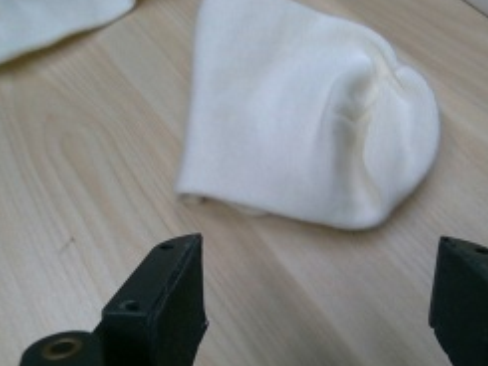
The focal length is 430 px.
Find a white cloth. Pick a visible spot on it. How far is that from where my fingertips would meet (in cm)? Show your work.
Where the fingertips would meet: pixel (310, 257), depth ≈ 11.2 cm
White cloth: pixel (313, 132), depth ≈ 14.3 cm
Forward = object depth - fingertip depth = 14.3 - 11.2 = 3.1 cm
Right of the fingertips ≈ 0.3 cm
Down from the fingertips ≈ -4.0 cm
Distance = √(forward² + right² + down²) = √(3.1² + 0.3² + (-4.0)²) = 5.1 cm
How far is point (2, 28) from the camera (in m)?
0.208
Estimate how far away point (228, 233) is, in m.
0.150
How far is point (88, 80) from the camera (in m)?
0.187
